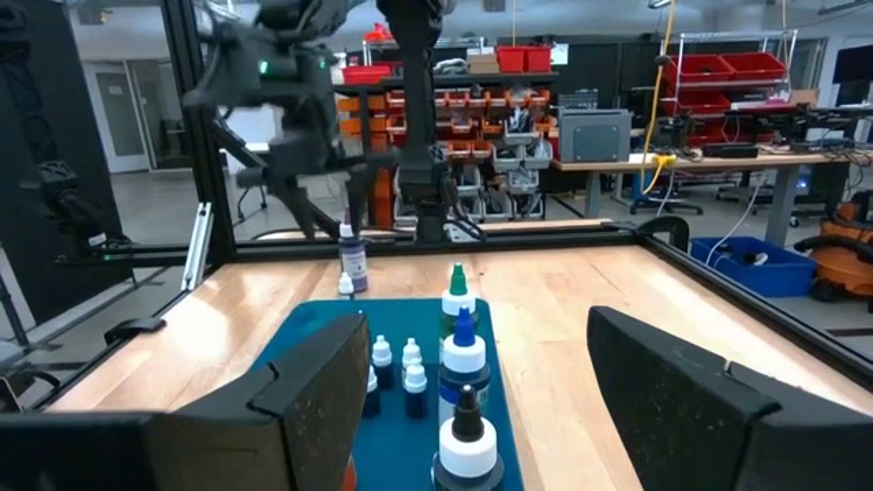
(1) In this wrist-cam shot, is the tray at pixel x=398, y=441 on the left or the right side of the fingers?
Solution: Left.
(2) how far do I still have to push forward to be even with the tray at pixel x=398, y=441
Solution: Around 0.174 meters.
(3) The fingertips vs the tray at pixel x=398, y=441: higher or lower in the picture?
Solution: Higher.
